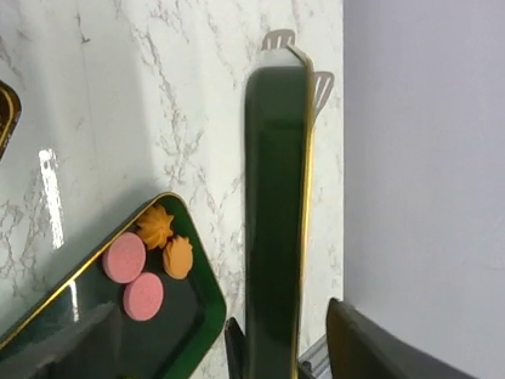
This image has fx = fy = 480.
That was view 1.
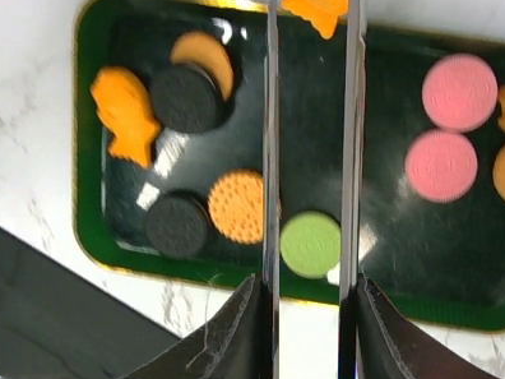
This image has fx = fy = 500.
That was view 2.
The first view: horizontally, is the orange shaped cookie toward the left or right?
left

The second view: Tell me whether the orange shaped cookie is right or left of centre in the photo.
left

